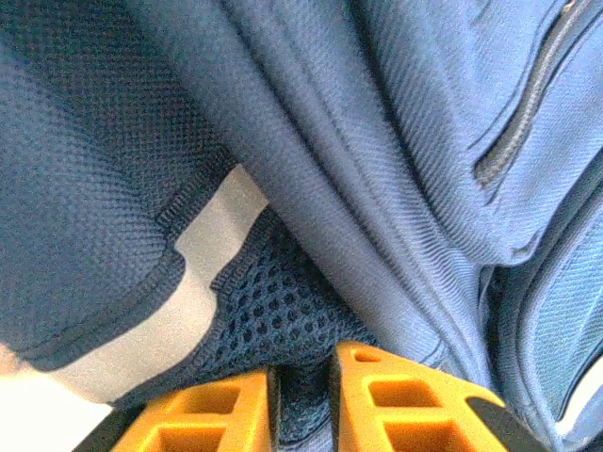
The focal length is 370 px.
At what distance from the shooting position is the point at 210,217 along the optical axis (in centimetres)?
7.0

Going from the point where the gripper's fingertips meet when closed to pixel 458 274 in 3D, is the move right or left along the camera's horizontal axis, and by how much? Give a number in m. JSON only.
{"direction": "right", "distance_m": 0.039}

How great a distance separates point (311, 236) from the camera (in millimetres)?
70

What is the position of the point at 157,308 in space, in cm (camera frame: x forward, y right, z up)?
(6.1, -2.3, -1.4)

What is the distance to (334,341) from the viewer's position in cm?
8.1

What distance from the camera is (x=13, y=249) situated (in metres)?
0.051

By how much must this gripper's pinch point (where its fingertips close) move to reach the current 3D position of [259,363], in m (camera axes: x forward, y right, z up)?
(-0.018, -0.009, 0.006)

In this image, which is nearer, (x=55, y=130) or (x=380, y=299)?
(x=55, y=130)

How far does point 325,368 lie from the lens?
0.083m

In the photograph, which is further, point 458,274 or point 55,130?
point 458,274

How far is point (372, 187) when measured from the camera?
0.067 metres

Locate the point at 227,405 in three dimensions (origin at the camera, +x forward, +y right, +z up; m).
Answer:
(0.071, -0.014, -0.036)

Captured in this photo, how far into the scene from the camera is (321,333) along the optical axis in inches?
3.05

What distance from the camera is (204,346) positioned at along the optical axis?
68mm

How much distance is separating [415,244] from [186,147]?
0.164 feet

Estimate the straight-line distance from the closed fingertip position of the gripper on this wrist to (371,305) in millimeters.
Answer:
27

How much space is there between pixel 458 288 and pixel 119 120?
0.277 ft

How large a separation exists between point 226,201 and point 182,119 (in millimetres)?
17

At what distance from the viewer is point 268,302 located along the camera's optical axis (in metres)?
0.075

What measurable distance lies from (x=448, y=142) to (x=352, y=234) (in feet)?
0.082

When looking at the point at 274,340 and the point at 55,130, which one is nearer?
the point at 55,130

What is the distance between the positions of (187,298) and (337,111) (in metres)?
0.041

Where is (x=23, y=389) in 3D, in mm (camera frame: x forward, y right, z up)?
(83, -63, -38)

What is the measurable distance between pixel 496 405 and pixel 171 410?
5.5 centimetres
